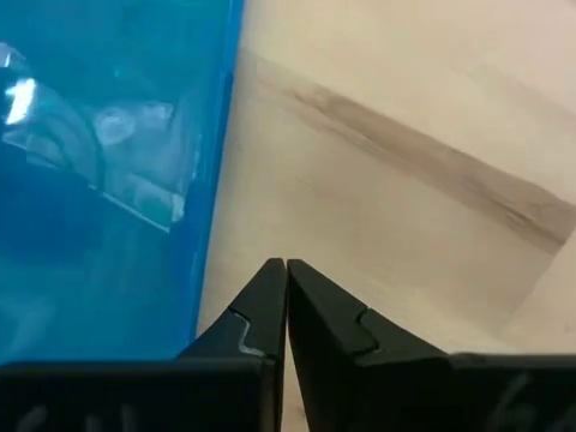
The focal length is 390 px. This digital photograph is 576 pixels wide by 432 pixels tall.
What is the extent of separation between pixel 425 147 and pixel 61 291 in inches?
5.11

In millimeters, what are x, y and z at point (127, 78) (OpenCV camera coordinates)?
(-50, -43, 118)

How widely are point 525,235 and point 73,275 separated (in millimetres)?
144

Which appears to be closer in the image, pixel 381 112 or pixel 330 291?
pixel 330 291

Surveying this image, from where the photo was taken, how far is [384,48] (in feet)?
0.369

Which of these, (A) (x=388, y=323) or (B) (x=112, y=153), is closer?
(A) (x=388, y=323)

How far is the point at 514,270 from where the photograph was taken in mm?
118

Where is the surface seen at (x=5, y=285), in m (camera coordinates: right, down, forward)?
(-0.104, 0.025, 0.134)

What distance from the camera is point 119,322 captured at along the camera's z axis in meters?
0.133

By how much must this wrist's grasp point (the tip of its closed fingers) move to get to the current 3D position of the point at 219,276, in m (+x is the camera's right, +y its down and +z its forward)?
(-0.024, 0.002, 0.019)

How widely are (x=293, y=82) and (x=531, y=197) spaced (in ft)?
0.245

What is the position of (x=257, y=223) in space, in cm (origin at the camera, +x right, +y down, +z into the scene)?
(-1.0, 0.2, 12.5)

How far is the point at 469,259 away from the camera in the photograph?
0.389 feet

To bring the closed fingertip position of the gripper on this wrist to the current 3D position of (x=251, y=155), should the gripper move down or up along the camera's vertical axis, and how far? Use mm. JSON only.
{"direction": "up", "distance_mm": 37}

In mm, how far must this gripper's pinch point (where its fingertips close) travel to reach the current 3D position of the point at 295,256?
16

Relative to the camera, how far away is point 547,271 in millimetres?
117

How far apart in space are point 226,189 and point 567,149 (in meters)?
0.096

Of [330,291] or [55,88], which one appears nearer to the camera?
[330,291]

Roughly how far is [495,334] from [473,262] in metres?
0.023

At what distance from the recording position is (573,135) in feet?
0.362

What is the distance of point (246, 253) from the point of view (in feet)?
0.416

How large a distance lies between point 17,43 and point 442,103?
0.134 meters

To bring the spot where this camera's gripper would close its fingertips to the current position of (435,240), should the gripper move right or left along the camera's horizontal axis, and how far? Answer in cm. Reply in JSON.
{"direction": "right", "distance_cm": 4.2}

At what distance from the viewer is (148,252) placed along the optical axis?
5.03 inches

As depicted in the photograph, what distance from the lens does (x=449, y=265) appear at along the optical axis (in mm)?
120
